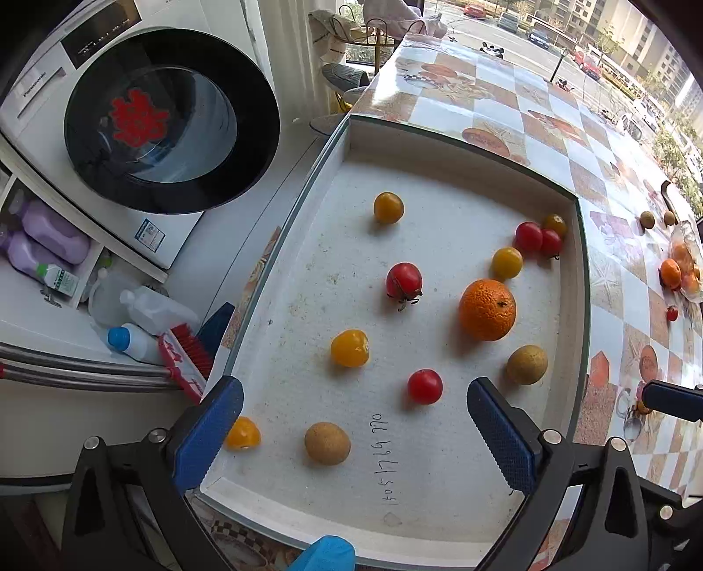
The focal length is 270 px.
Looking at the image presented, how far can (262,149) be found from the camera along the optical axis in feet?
1.47

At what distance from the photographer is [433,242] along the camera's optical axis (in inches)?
7.18

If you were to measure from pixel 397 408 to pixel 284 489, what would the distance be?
0.09m

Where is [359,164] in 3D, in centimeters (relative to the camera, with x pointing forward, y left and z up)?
(20.6, -0.4, 11.3)

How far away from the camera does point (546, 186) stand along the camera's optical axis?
171mm

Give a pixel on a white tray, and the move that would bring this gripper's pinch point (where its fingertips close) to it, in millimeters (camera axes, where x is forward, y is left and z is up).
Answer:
(440,504), offset (1, -55, -96)

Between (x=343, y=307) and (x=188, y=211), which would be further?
(x=188, y=211)

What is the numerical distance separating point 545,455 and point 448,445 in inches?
3.82

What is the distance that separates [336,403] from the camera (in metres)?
0.15

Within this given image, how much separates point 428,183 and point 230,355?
18.9 cm

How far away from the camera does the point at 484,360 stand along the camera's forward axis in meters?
0.16

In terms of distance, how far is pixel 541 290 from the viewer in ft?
0.56

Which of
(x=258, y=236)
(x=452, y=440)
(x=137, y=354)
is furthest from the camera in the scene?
(x=258, y=236)

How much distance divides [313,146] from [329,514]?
1.10m

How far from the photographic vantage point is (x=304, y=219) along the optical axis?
0.571ft

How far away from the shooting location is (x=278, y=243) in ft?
0.50

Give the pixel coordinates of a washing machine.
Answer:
(172, 132)

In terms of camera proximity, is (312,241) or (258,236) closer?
(312,241)

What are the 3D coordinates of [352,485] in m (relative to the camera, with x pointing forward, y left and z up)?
(0.137, 0.001, -0.112)
